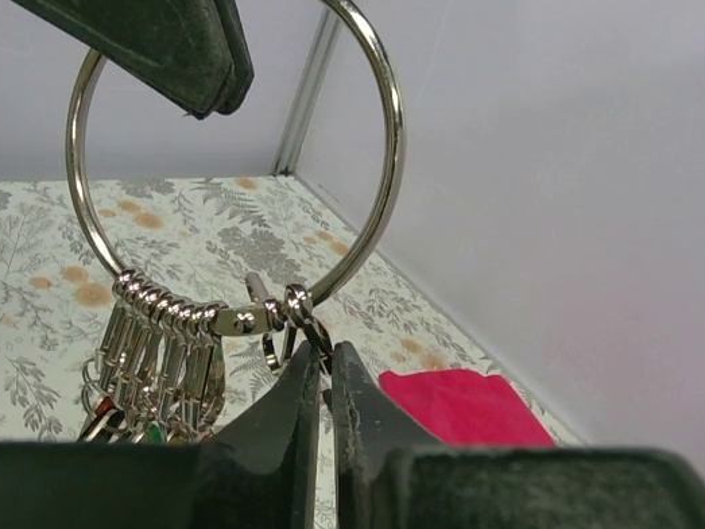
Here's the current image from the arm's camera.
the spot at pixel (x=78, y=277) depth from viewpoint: 58.8 centimetres.
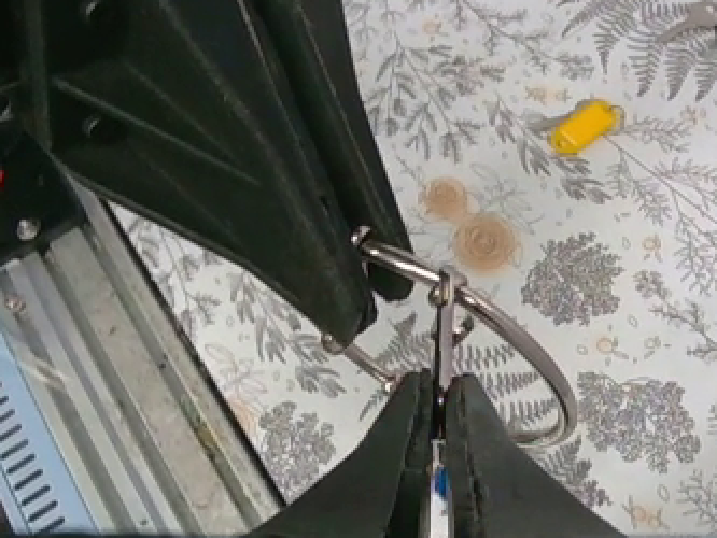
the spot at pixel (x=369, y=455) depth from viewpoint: 10.3 centimetres.
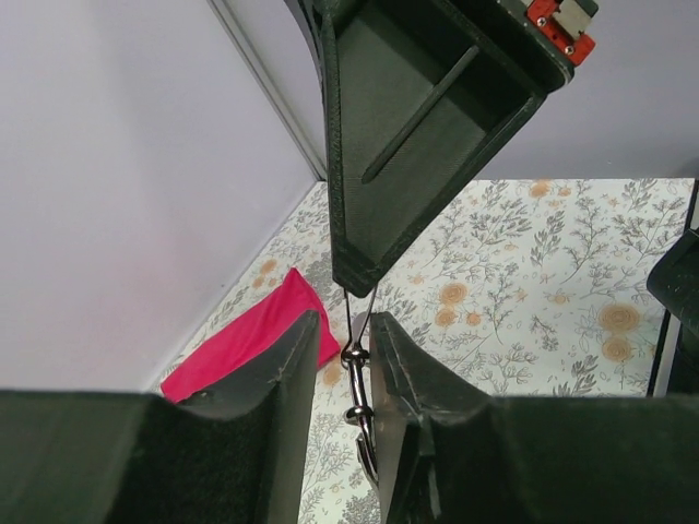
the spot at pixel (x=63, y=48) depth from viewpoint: 62.6 centimetres.
